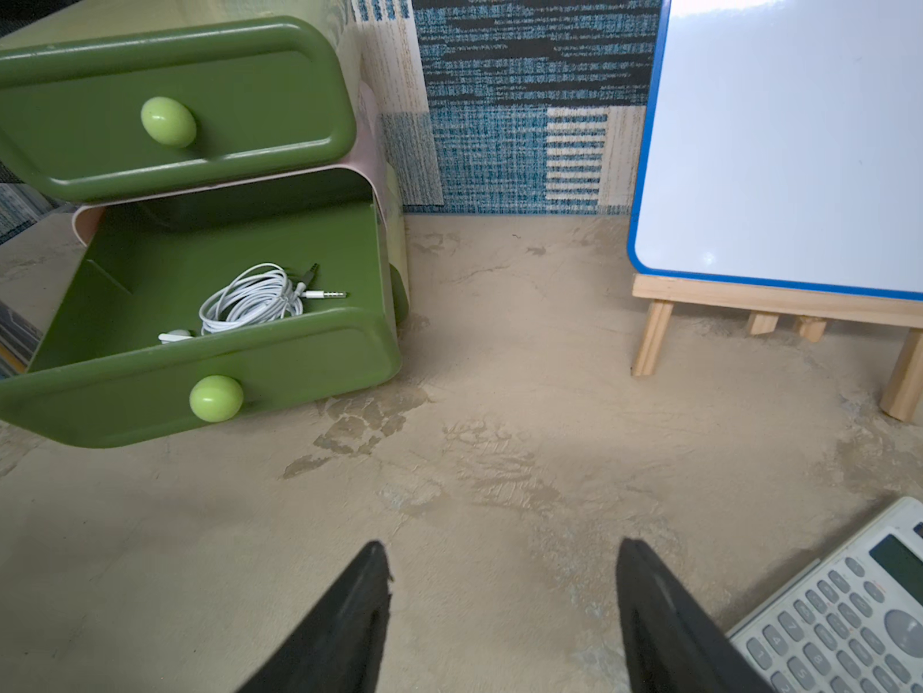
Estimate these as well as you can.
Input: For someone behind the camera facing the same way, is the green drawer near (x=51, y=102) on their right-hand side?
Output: No
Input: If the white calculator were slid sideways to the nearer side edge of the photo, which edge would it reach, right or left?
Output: Right
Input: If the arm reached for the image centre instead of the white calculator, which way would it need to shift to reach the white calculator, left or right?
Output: Right
